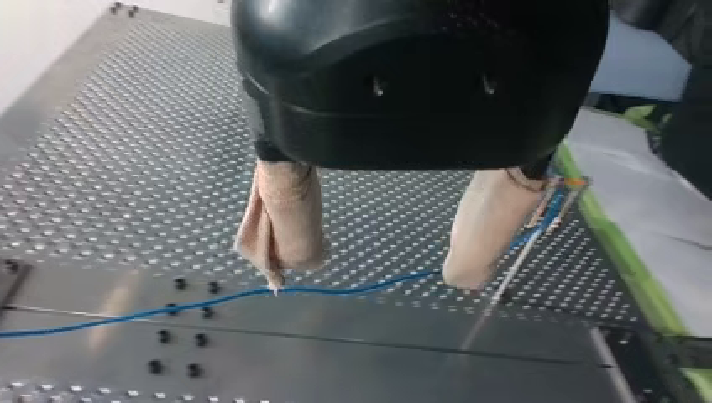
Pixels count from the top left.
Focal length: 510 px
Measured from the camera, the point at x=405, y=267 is 573 millimeters away.
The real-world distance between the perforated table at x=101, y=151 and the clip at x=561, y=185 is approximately 509 millimeters.
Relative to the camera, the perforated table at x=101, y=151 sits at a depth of 600 millimeters.
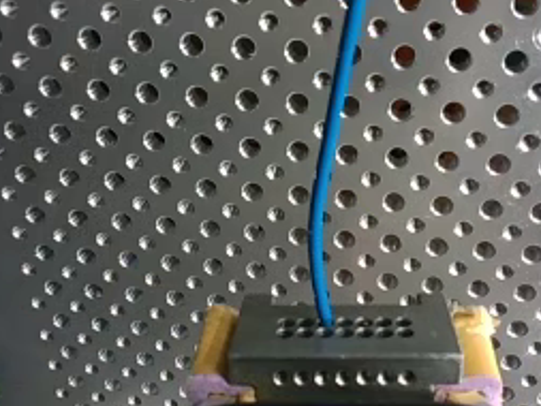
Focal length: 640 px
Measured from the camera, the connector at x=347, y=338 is 115 millimeters away.
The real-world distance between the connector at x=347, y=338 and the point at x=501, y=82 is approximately 153 millimeters.
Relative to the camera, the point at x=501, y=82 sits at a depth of 232 millimeters.
